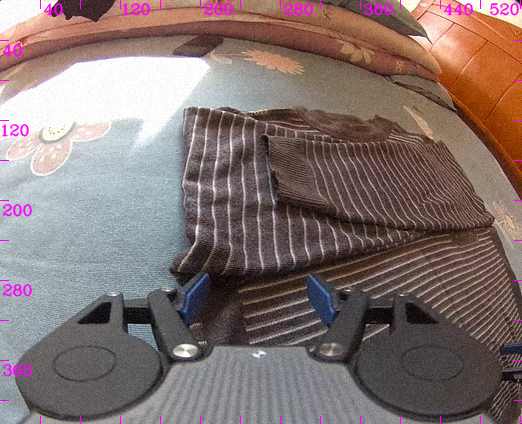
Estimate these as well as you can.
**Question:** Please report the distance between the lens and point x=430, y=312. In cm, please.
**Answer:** 7.1

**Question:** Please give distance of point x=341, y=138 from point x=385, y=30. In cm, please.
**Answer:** 67.0

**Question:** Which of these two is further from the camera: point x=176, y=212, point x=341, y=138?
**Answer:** point x=341, y=138

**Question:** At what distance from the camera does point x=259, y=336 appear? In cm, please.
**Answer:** 16.2

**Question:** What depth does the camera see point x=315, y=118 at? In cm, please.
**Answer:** 35.6

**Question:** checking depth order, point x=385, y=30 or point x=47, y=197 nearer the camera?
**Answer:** point x=47, y=197

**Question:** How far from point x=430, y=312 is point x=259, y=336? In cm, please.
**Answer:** 12.3

